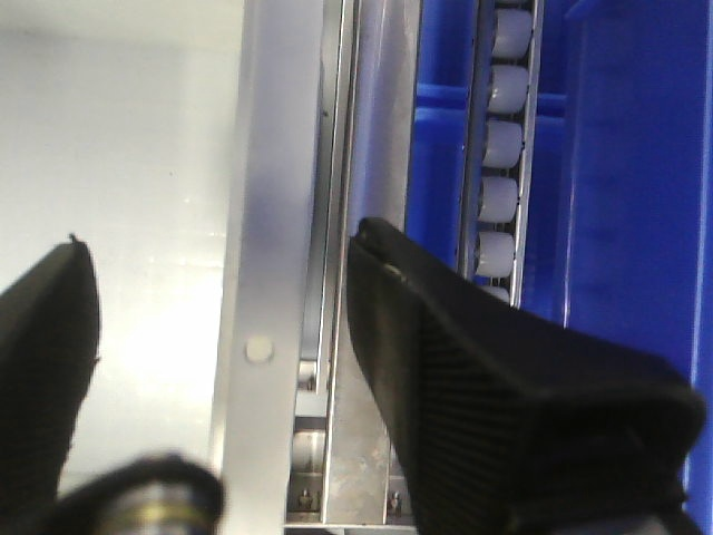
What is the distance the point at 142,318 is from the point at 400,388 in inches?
9.88

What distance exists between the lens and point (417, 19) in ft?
0.91

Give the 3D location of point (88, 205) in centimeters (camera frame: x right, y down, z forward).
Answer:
(-15.0, -2.3, 31.2)

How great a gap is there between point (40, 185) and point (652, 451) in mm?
333

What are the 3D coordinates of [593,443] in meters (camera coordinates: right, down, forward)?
(0.026, 0.021, 0.060)

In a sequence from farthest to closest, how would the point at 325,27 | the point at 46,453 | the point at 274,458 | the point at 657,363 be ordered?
the point at 325,27, the point at 274,458, the point at 46,453, the point at 657,363

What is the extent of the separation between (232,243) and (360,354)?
0.270 ft

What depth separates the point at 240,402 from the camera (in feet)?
0.61

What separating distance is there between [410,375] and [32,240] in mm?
293

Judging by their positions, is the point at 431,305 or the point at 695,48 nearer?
the point at 431,305

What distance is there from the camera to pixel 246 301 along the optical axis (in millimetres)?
188

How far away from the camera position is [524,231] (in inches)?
13.06

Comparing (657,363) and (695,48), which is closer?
(657,363)

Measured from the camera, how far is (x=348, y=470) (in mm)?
276

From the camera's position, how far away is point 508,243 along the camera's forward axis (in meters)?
0.33

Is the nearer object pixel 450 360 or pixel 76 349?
pixel 450 360

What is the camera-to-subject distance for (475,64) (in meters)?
0.33

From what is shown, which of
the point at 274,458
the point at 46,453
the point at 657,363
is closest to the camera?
the point at 657,363

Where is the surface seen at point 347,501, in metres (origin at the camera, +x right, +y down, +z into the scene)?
(-0.005, 0.128, 0.281)

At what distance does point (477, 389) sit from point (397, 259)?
0.127ft

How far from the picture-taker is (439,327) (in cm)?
7.9

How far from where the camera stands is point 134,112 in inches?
12.39

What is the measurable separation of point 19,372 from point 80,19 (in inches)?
10.59
